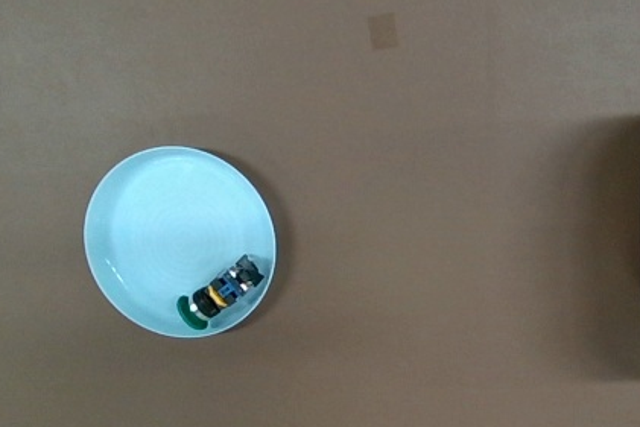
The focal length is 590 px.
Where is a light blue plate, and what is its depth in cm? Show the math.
Pixel: (174, 216)
Edges: (85, 242), (275, 242)
Span in the image = 275 - 85 = 190 px
True span ~ 18.5 cm
Distance from the camera = focal length * true span / span in the image = 590 * 18.5 / 190 = 57.4 cm
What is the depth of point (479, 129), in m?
0.54
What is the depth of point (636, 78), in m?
0.52
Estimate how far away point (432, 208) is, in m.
0.55
